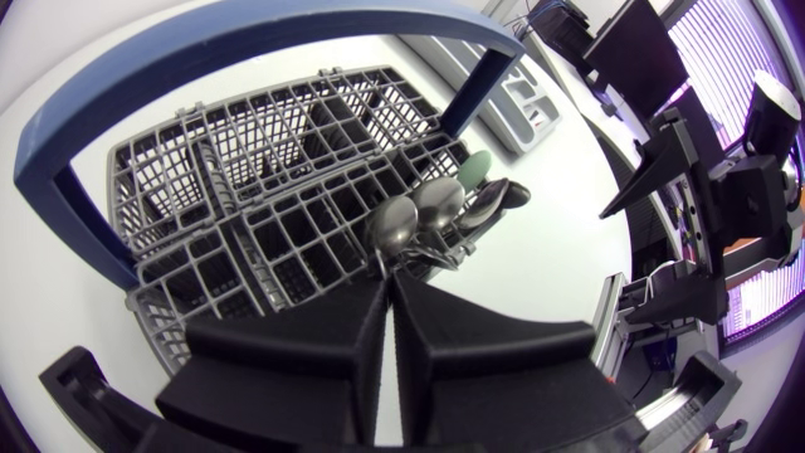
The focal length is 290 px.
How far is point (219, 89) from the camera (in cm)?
27.9
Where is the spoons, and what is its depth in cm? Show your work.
Pixel: (410, 215)
Edge pixels: (370, 220), (407, 245)
Apparent size = √((407 - 370)² + (245 - 220)²) = 45 px
True size ≈ 1.9 cm
Depth = focal length × true size / apparent size = 290 × 1.9 / 45 = 12.2 cm
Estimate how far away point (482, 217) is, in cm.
15.3
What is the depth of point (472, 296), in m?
0.29
